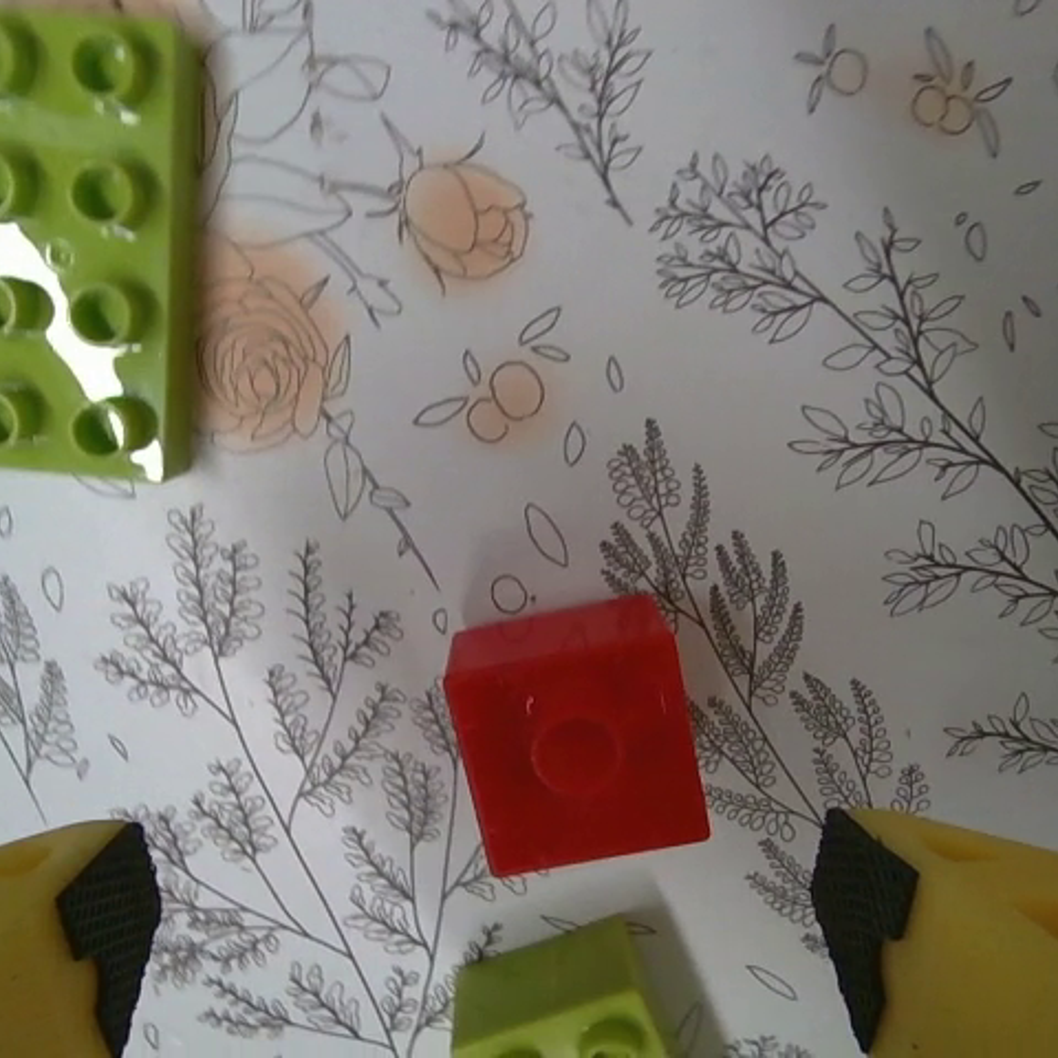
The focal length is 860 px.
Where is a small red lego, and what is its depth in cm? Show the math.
Position in the image: (571, 732)
Opposite edges: (550, 612), (599, 858)
Span in pixels = sqrt((599 - 550)**2 + (858 - 612)**2) = 251 px
Real span ~ 3.6 cm
Distance = focal length * real span / span in pixels = 860 * 3.6 / 251 = 12.3 cm
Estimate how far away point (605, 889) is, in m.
0.148
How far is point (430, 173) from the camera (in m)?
0.125
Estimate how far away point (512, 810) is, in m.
0.122
